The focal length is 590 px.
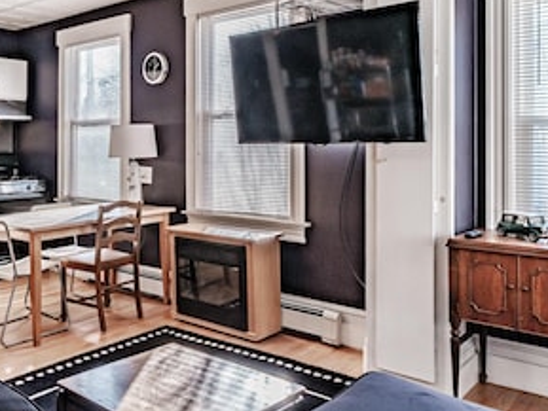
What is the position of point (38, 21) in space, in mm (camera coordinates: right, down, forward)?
(-2386, -1862, 5674)

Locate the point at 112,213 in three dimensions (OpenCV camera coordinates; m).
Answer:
(-1.24, 0.05, 4.40)

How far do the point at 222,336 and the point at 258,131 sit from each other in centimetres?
142

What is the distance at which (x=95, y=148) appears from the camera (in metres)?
5.46

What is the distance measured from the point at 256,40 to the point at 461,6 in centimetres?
112

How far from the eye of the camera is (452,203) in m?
3.09

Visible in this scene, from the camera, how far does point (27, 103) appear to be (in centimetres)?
604

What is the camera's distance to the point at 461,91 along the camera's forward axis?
320cm

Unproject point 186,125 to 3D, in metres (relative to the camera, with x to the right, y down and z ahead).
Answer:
(-0.71, -0.64, 4.62)

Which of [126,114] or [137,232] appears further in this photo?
[126,114]

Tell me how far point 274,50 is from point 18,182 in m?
3.48

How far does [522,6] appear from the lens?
10.7ft

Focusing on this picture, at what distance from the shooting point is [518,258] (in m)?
2.80

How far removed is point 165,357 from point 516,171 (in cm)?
213

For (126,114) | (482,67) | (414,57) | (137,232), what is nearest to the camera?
(414,57)

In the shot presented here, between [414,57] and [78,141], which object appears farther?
[78,141]

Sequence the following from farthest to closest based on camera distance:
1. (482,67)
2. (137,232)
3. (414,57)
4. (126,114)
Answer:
(126,114)
(137,232)
(482,67)
(414,57)

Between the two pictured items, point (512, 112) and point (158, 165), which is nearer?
point (512, 112)

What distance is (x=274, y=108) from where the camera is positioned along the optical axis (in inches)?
136

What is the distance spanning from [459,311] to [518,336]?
1.57ft

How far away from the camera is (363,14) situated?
2.97m

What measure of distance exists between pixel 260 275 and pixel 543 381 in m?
1.69

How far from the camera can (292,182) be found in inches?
160
